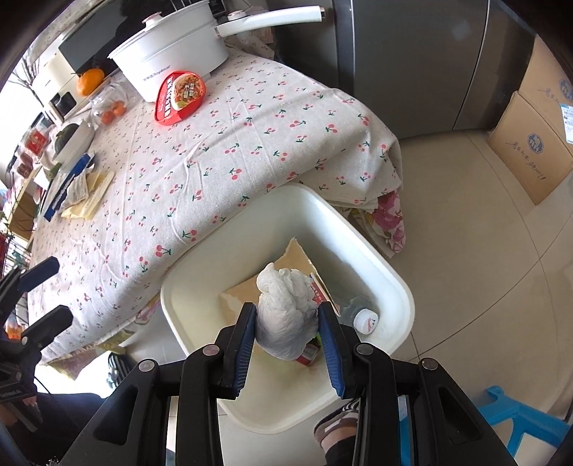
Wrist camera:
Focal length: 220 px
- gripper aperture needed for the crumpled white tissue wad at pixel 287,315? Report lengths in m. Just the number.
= 0.031
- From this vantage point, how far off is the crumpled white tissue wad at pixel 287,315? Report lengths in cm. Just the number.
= 9.8
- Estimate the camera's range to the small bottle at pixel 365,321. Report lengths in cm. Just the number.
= 25.9
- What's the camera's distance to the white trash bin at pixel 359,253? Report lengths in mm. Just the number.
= 222
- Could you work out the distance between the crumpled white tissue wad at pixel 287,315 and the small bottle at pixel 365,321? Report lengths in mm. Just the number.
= 198
